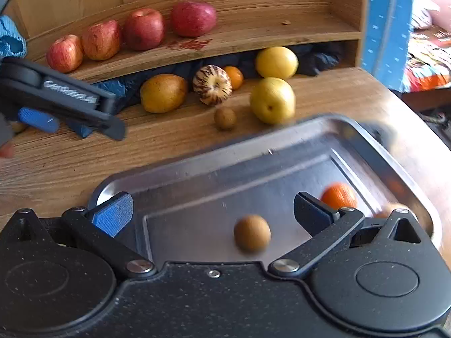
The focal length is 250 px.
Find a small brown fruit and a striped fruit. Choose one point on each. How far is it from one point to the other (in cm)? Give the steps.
Small brown fruit: at (224, 115), depth ≈ 28.7 cm
Striped fruit: at (213, 88), depth ≈ 31.4 cm
Gap in the image plane ≈ 3.9 cm
Depth gap = 31.4 − 28.7 = 2.7 cm
Straight-line distance = √(gap in the image plane² + depth gap²) = √(3.9² + 2.7²) = 4.7 cm
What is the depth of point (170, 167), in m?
0.248
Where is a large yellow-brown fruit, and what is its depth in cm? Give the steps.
Position in the image: (162, 92)
Edges: (140, 93), (186, 93)
Span in the image = 186 − 140 = 46 px
Physical span ≈ 6.1 cm
Distance from the camera = focal length × physical span ÷ span in the image = 250 × 6.1 ÷ 46 = 33.2 cm
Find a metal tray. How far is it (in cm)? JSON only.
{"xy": [189, 203], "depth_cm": 22.7}
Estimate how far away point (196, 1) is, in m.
0.373
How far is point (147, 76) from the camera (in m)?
0.342
